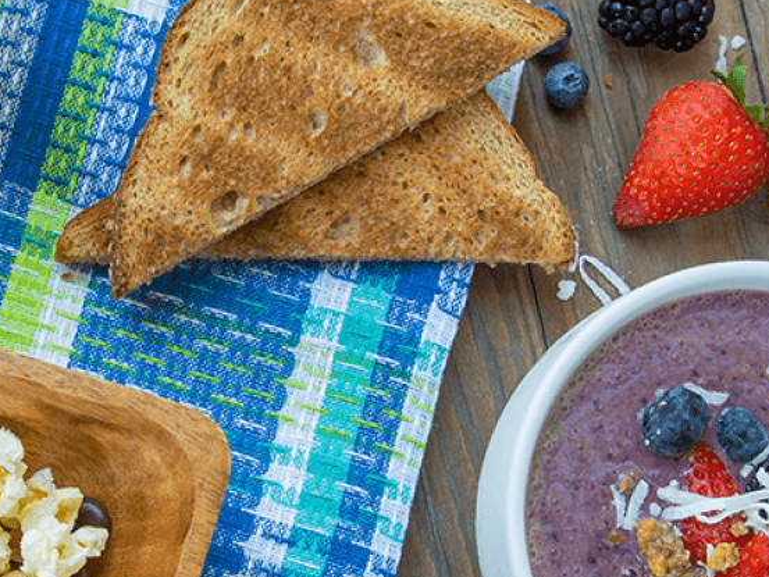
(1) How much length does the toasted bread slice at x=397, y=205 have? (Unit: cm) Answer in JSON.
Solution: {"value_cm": 12.8}
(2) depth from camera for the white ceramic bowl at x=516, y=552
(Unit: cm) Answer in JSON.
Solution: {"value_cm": 36.4}
